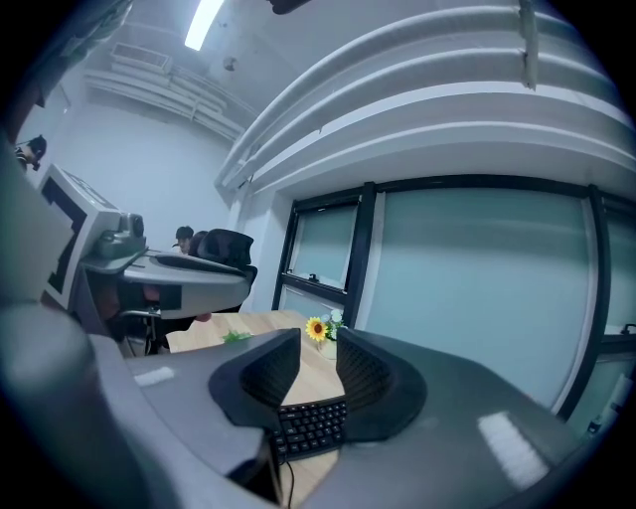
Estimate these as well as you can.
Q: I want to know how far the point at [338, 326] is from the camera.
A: That's 54.9 cm.
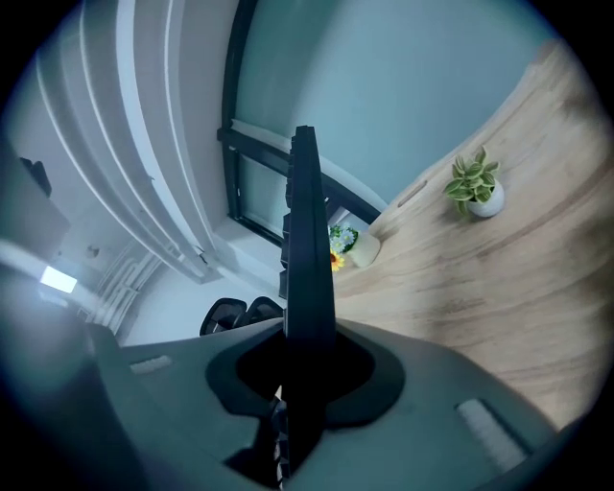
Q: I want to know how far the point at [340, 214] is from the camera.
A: That's 100.0 cm.
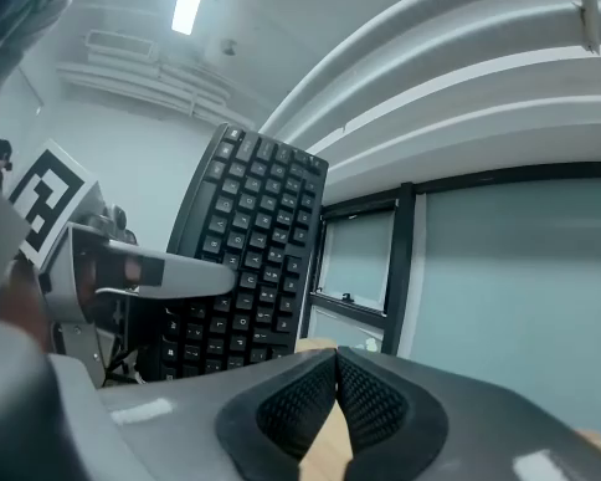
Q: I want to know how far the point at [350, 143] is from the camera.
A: That's 114.8 cm.
